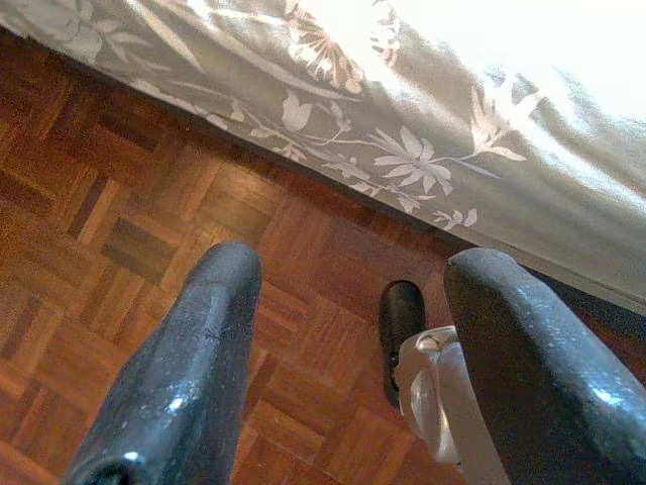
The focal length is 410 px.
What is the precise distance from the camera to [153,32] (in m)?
0.357

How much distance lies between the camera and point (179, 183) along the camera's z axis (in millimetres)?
731

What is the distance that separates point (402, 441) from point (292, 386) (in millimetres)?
204

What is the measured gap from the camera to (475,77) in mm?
273

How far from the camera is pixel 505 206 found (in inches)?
14.09

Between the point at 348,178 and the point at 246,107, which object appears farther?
the point at 348,178

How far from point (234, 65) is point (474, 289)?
323 mm

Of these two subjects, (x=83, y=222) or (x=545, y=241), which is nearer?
(x=545, y=241)

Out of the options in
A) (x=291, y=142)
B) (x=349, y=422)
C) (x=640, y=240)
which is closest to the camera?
(x=640, y=240)

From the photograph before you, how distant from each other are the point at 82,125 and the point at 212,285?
2.770 ft

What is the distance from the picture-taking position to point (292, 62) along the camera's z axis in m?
0.318

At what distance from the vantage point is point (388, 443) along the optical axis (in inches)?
26.71

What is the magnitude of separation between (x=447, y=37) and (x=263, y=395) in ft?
2.030

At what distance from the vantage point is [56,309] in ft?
2.484

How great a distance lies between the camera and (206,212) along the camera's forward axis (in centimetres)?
72.2

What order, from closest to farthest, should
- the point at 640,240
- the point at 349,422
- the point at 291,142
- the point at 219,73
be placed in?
the point at 640,240 < the point at 219,73 < the point at 291,142 < the point at 349,422

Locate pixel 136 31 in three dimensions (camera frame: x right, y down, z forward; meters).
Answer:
(-0.173, -0.198, 0.373)

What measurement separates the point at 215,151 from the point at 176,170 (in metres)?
0.081

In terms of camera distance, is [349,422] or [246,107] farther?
[349,422]

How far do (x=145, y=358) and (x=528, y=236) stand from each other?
1.315ft

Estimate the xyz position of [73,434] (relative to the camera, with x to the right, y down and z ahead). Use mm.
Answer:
(-459, 348, 743)

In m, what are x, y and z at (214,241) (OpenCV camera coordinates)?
(-0.193, -0.005, 0.718)

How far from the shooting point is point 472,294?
92 millimetres
